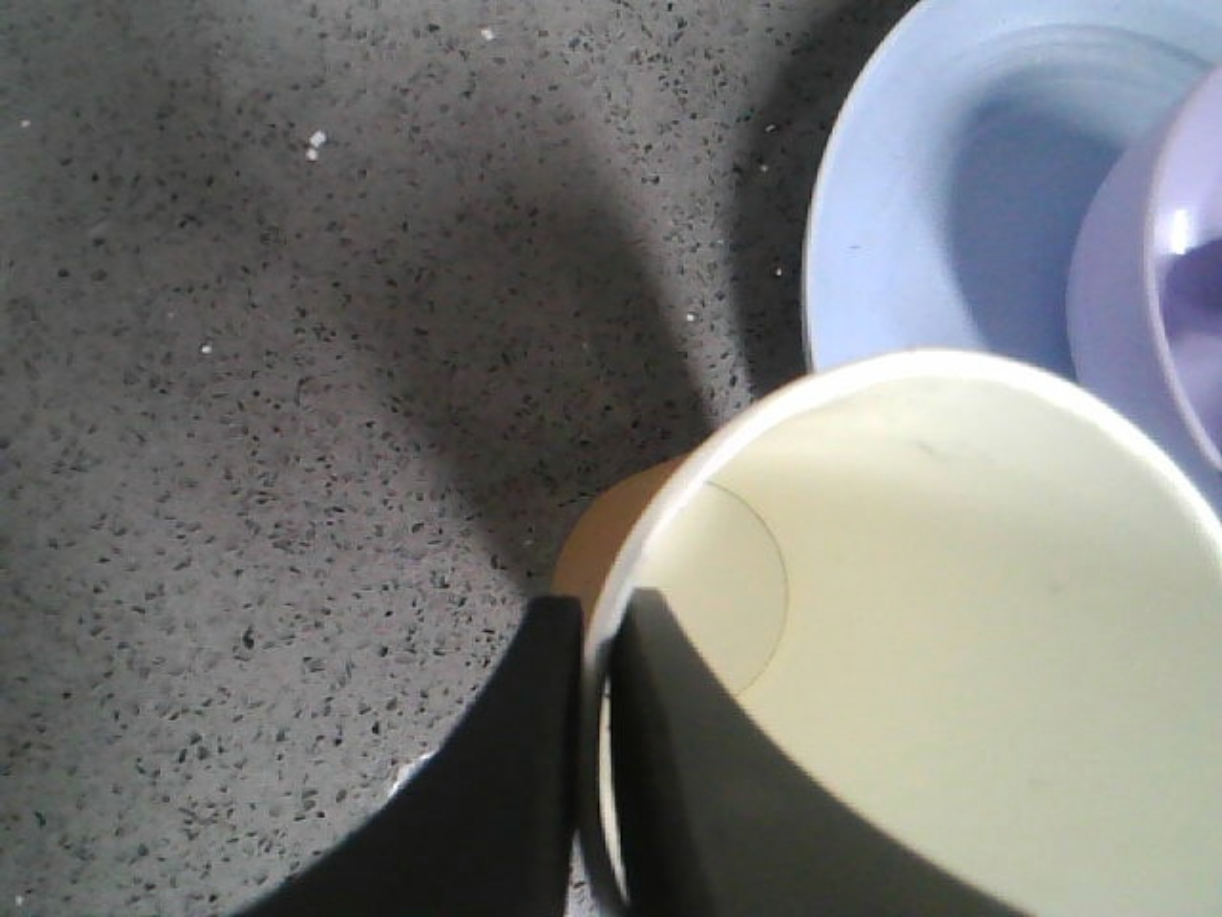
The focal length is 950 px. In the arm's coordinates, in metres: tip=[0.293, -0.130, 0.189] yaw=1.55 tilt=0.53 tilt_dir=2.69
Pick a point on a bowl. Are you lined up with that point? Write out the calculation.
Bowl: pixel (1142, 304)
Going straight down, the gripper lands at: (473, 584)
Offset right in the picture ≈ 0.139 m
Offset up in the picture ≈ 0.065 m
Picture right, in the arm's axes = (cos(yaw), sin(yaw)) = (cos(1.55), sin(1.55)) = (0.021, 1.000)
Picture up, in the arm's axes = (-sin(yaw), cos(yaw)) = (-1.000, 0.021)
Move = offset right × picture right + offset up × picture up = 0.139 × (0.021, 1.000) + 0.065 × (-1.000, 0.021) = (-0.062, 0.140) m
New position = tip + move = (0.293, -0.130) + (-0.062, 0.140) = (0.231, 0.010) m
Distance to move = √((-0.062)² + 0.140²) = 0.153 m
Lined up (within 0.02 m)? 0.153 ≥ 0.02, so no
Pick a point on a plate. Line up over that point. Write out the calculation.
Plate: pixel (986, 119)
Going straight down, the gripper lands at: (473, 584)
Offset right in the picture ≈ 0.136 m
Offset up in the picture ≈ 0.127 m
Picture right, in the arm's axes = (cos(yaw), sin(yaw)) = (cos(1.55), sin(1.55)) = (0.021, 1.000)
Picture up, in the arm's axes = (-sin(yaw), cos(yaw)) = (-1.000, 0.021)
Move = offset right × picture right + offset up × picture up = 0.136 × (0.021, 1.000) + 0.127 × (-1.000, 0.021) = (-0.124, 0.139) m
New position = tip + move = (0.293, -0.130) + (-0.124, 0.139) = (0.169, 0.009) m
Distance to move = √((-0.124)² + 0.139²) = 0.186 m
Lined up to begin with (within 0.02 m)? 0.186 ≥ 0.02, so no
